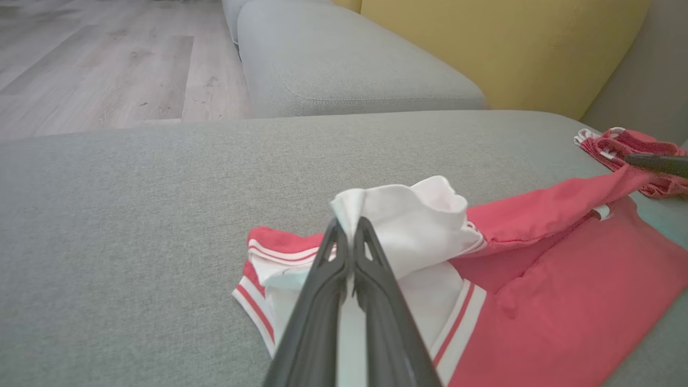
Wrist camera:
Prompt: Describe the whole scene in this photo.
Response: A dark gripper in the foreground pinches the white part of a red and white striped garment lying on a grey upholstered surface. At the right, another dark tool tip is at the red fabric, near a bundled red and white striped cloth. Behind are grey and mustard-yellow upholstery and a greyish wood-look floor.

Prompt: How much distance separates the camera from pixel (253, 303)?
Response: ~17.6 cm

Prompt: Am I right that the mustard-yellow upholstered cushion at (496, 38) is closer to the camera than pixel (323, 103), or not? Return a boolean.
Response: false

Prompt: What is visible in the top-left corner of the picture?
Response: Wood-look plank floor

Prompt: Of pixel (301, 168) and pixel (179, 279), which has the smaller depth?
Response: pixel (179, 279)

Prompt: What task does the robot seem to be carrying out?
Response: Handling or folding clothing

